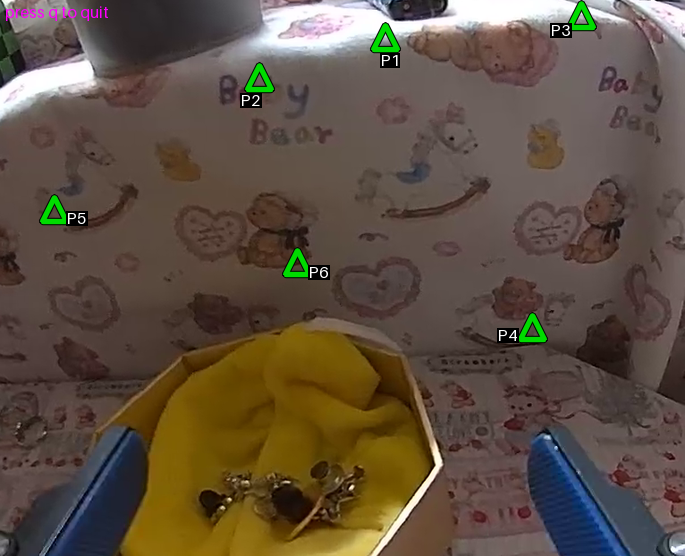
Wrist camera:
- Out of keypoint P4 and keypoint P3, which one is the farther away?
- keypoint P4
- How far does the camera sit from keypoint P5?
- 20.4 cm
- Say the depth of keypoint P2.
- 17.0 cm
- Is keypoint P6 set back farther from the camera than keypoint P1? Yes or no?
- yes
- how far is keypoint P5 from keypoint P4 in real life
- 21.6 cm
